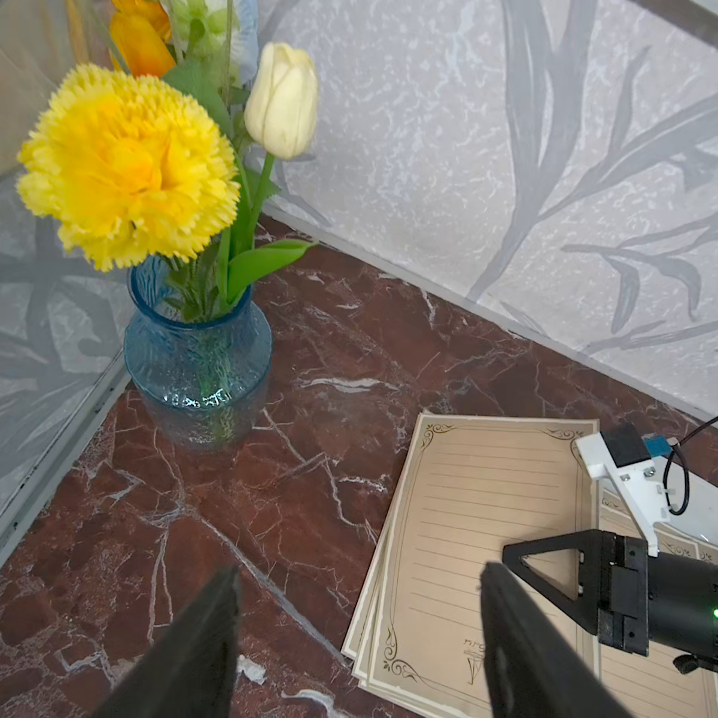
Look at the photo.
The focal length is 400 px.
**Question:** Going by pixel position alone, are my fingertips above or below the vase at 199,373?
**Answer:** In the picture, the fingertips are below the vase at 199,373.

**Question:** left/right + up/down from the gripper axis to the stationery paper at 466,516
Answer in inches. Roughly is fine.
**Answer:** You'd move 4 inches right and 9 inches down.

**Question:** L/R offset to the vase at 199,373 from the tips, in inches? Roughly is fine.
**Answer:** 5 inches left, roughly.

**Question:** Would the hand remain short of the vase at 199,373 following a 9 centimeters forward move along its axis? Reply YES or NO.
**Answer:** YES

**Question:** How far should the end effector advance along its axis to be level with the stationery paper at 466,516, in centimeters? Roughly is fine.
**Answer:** Still 22 centimeters.

